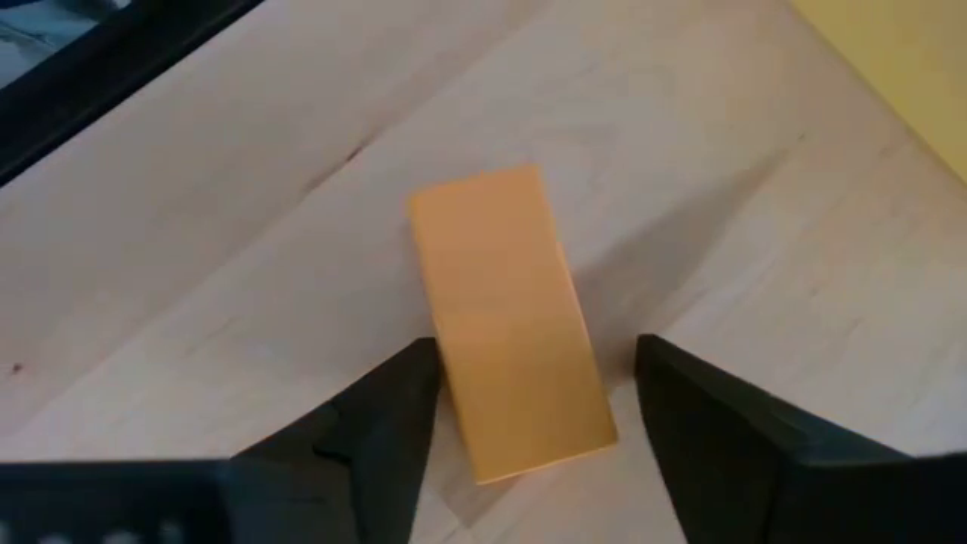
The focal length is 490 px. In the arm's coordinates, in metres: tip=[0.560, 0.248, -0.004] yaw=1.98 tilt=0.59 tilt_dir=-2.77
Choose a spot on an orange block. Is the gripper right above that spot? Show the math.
Orange block: pixel (508, 316)
Where the gripper would land: (539, 356)
Error right in the image: about -0.008 m
Error up in the image: about 0.008 m
Image right, in the arm's axes = (cos(yaw), sin(yaw)) = (cos(1.98), sin(1.98)) = (-0.398, 0.917)
Image up, in the arm's axes = (-sin(yaw), cos(yaw)) = (-0.917, -0.398)
Move = error right * image right + error up * image up = -0.008 * (-0.398, 0.917) + 0.008 * (-0.917, -0.398) = (-0.004, -0.011) m
New position = tip + move = (0.560, 0.248) + (-0.004, -0.011) = (0.556, 0.237) m
Length of the move = sqrt((-0.004)^2 + (-0.011)^2) = 0.012 m
Lined up (within 0.02 m)? 0.012 < 0.02, so yes
